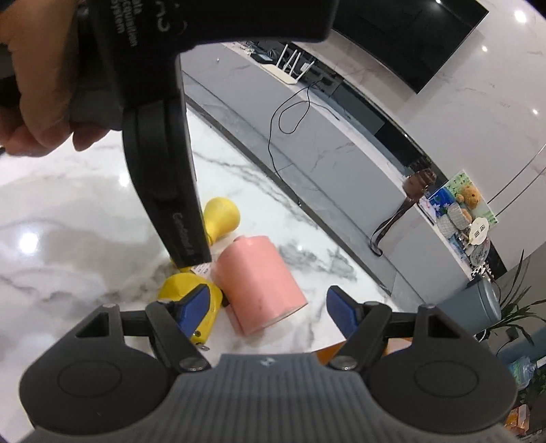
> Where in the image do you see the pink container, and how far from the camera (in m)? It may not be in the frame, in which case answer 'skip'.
<260, 283>, 0.196 metres
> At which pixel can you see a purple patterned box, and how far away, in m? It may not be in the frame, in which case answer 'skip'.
skip
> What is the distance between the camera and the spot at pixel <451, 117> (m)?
0.968 metres
